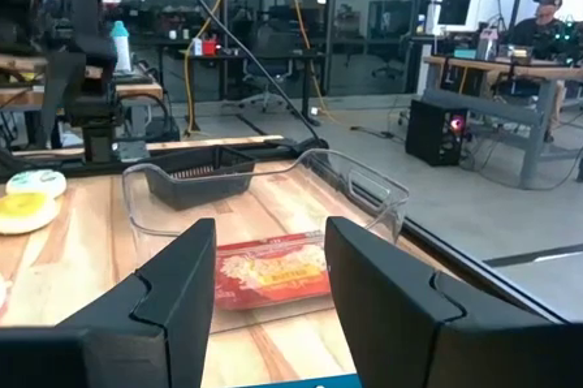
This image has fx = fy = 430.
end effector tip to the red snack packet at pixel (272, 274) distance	0.309 metres.
